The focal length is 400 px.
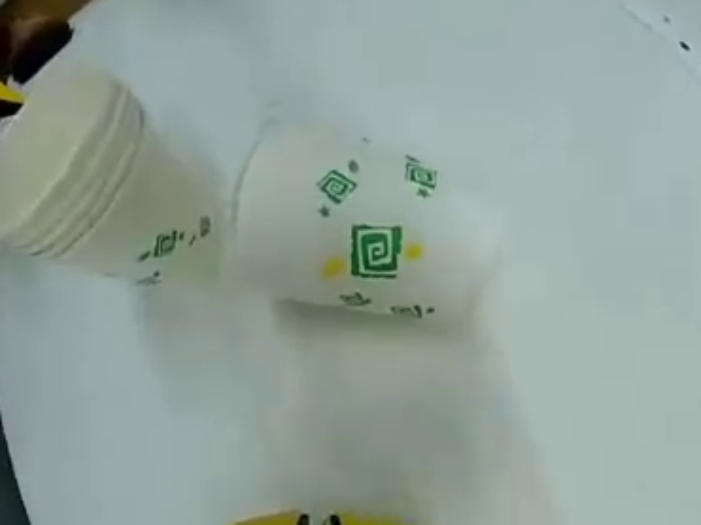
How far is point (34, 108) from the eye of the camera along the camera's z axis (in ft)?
0.371

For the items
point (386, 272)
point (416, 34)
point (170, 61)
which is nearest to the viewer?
point (386, 272)

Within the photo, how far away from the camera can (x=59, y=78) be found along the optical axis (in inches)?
4.60

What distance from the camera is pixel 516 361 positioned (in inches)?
6.17

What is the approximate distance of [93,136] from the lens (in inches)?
4.05

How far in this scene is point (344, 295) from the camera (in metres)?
0.137

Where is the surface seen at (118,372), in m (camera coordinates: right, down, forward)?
(-0.128, 0.058, 0.185)

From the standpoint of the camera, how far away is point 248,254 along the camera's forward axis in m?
0.130

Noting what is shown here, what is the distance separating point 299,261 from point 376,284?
0.026 meters

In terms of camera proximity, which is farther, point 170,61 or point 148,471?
point 170,61

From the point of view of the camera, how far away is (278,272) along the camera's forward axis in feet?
0.439

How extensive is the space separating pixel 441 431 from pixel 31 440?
0.257 metres

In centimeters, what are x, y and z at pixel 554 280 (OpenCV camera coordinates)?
(9.4, 0.5, 16.5)

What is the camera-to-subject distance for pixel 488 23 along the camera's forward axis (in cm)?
22.4

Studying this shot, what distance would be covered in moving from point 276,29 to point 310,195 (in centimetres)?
20.3

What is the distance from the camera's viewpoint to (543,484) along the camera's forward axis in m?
0.137

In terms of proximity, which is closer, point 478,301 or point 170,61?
point 478,301

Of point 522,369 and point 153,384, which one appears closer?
point 522,369

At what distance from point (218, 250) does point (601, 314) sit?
19.1 cm

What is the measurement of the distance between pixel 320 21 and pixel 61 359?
0.287 meters

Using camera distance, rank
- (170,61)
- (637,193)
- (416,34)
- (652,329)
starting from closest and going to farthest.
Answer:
(652,329) < (637,193) < (416,34) < (170,61)

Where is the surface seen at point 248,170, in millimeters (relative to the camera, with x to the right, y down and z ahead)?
(-32, -31, 124)

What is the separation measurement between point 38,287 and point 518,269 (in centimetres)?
30.0
